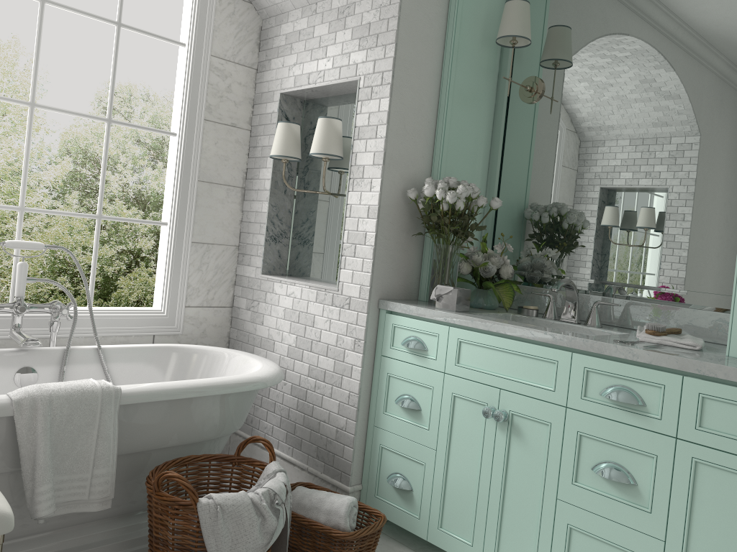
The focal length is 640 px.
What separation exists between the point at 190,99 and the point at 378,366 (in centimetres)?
189

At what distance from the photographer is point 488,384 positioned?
269 centimetres

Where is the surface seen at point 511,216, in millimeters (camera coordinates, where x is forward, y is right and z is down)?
(3511, 786, -179)

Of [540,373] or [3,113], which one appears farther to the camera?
[3,113]

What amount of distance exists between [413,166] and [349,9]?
3.01ft

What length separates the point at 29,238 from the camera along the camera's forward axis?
7858mm

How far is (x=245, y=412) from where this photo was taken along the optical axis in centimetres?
298

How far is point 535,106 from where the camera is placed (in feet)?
11.3

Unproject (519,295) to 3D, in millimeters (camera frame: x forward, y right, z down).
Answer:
(3422, 809, 246)

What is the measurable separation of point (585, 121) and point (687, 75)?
1.66 ft

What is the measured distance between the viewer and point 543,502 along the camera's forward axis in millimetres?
2473

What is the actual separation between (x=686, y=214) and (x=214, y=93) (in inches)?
104

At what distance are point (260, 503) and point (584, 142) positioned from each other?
7.50 feet

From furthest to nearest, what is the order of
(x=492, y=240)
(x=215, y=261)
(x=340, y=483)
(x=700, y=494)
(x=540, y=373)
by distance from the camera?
(x=215, y=261)
(x=492, y=240)
(x=340, y=483)
(x=540, y=373)
(x=700, y=494)

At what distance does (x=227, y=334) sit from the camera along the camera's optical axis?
3.99m

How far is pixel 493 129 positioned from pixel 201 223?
5.90 ft

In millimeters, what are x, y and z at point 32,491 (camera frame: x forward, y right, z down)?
(2155, -1137, 819)

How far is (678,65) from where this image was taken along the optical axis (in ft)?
9.58

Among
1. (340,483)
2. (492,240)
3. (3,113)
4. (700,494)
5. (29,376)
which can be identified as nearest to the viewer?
(700,494)

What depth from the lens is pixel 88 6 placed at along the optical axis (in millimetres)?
8125

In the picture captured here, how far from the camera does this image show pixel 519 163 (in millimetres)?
3498

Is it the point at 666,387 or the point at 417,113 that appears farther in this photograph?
the point at 417,113

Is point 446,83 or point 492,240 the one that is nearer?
point 446,83
